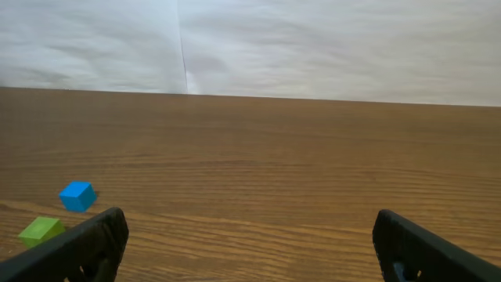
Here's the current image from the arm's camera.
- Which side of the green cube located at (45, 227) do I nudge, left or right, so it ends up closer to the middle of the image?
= left
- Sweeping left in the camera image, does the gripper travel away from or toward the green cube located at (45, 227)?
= toward
